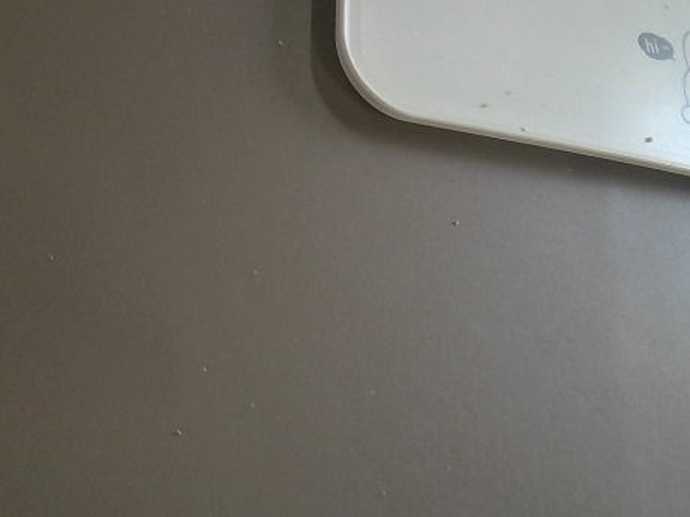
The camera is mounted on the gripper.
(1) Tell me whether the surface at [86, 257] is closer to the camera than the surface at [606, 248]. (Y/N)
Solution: Y
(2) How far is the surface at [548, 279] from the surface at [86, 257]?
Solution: 20.1cm
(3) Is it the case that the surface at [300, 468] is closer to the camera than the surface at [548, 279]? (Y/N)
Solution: Y
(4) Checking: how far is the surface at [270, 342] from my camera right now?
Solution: Approximately 25.9cm.
